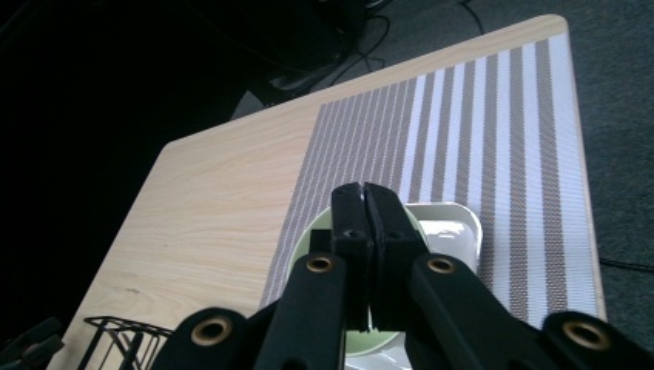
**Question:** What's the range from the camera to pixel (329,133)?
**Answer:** Looks like 0.456 meters.

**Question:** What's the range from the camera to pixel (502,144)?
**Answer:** Looks like 0.301 meters.

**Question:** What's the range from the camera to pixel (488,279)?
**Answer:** Looks like 0.253 meters.

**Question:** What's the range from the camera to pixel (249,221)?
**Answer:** Looks like 0.465 meters.

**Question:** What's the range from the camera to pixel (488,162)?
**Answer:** Looks like 0.300 meters.

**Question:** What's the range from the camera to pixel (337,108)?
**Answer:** Looks like 0.474 meters.

